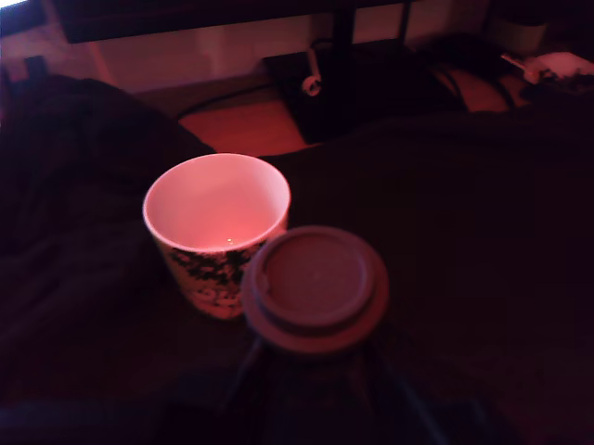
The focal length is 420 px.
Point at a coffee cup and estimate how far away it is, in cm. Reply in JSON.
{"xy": [216, 217], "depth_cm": 28.8}
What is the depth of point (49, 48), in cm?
41.7
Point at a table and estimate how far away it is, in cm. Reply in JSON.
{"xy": [483, 233], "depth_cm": 31.8}
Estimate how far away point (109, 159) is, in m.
0.33
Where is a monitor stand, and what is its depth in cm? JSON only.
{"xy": [339, 87], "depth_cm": 46.4}
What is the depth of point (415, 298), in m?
0.28
